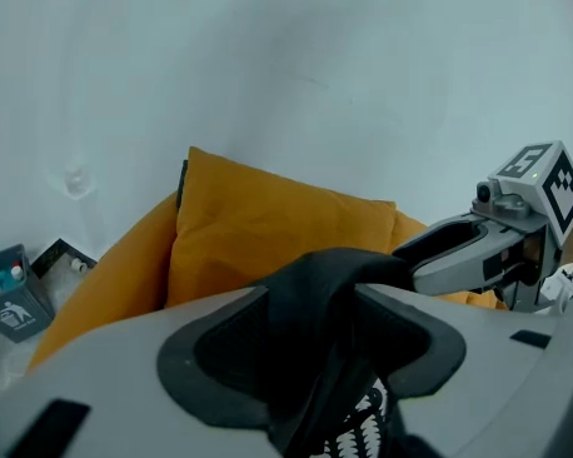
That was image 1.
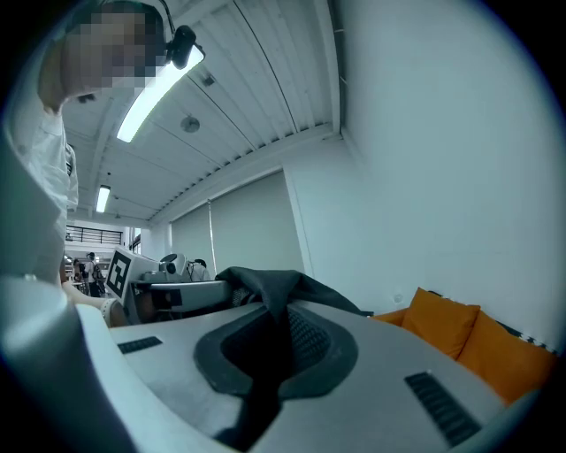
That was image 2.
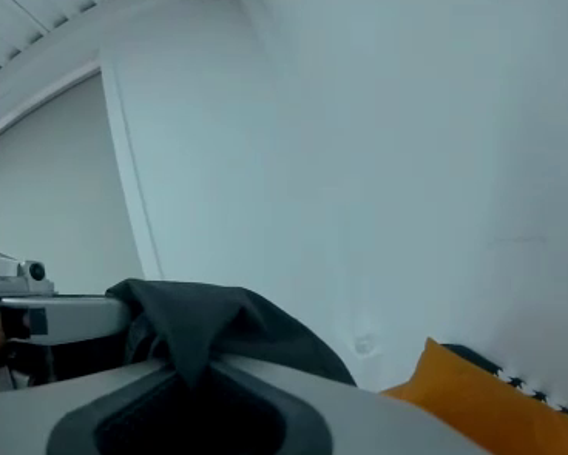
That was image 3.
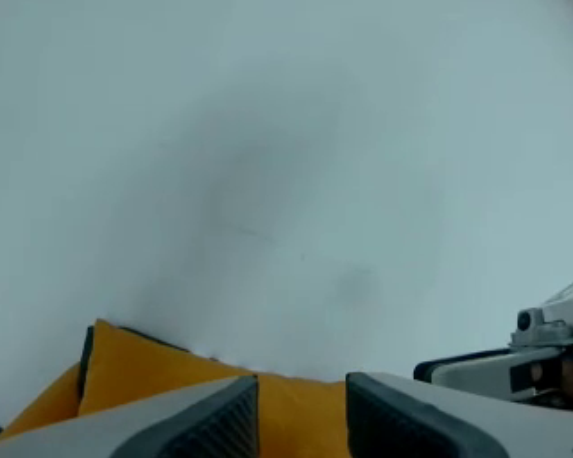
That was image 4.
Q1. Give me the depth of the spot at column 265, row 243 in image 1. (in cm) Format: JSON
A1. {"value_cm": 36.9}

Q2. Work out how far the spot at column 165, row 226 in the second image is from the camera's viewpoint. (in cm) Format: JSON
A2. {"value_cm": 270.4}

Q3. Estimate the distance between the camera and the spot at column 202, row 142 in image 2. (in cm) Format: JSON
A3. {"value_cm": 152.4}

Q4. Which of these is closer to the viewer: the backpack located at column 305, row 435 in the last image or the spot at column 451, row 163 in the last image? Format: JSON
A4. {"value": "backpack located at column 305, row 435 in the last image"}

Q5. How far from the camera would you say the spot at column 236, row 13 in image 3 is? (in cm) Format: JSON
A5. {"value_cm": 115.9}

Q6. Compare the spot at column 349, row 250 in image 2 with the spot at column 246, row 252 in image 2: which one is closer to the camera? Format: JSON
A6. {"value": "spot at column 349, row 250 in image 2"}

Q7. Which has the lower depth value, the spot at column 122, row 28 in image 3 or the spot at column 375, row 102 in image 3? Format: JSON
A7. {"value": "spot at column 375, row 102 in image 3"}

